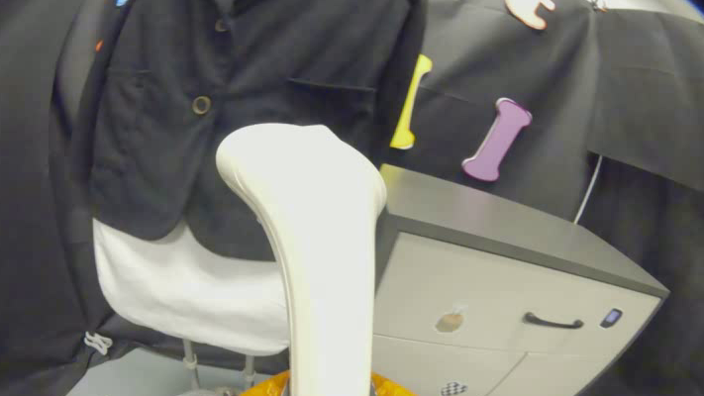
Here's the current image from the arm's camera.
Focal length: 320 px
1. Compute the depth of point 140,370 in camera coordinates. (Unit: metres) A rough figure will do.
approximately 0.95 m
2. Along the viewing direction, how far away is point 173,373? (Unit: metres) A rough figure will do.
approximately 1.01 m
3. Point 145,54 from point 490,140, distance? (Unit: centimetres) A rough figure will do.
approximately 88 cm
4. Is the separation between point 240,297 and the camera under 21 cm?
nope
